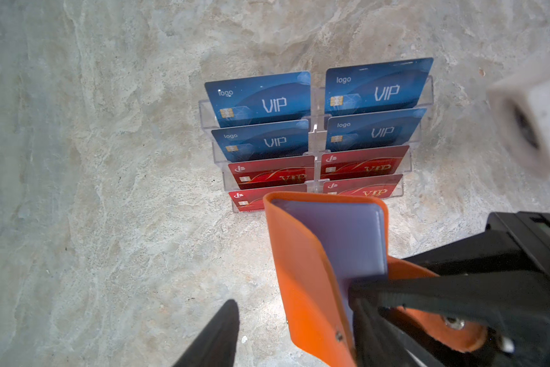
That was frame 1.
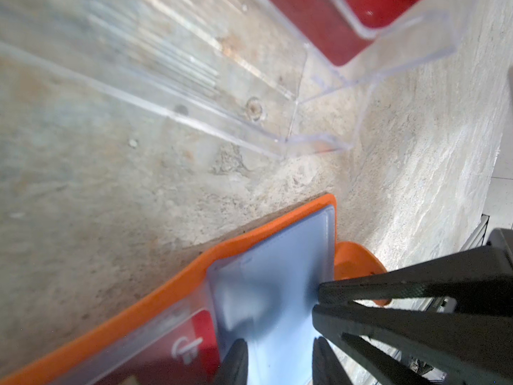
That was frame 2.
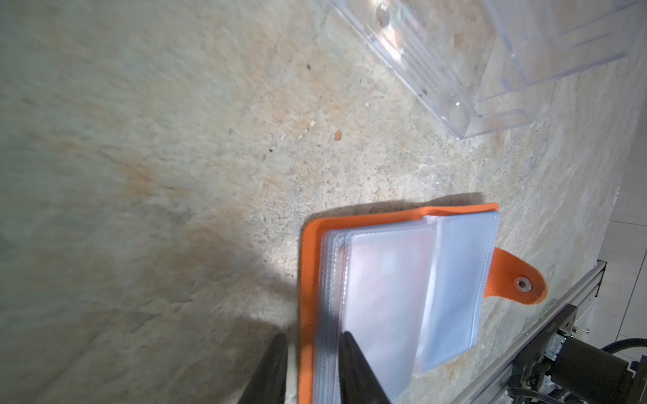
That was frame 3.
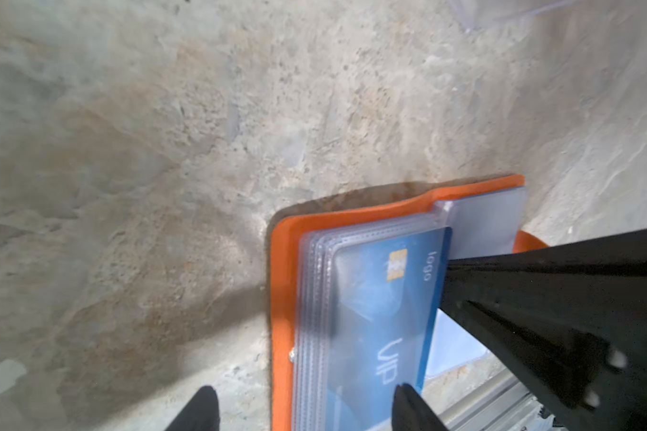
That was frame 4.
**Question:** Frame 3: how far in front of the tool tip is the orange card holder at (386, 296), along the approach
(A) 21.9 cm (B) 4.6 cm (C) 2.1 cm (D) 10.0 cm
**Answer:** (C)

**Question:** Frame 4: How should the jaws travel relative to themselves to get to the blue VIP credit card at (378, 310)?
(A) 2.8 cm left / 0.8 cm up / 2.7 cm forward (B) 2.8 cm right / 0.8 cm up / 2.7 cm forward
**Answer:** (B)

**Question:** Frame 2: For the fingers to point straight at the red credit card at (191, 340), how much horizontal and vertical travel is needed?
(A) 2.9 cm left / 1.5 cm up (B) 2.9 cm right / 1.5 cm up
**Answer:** (A)

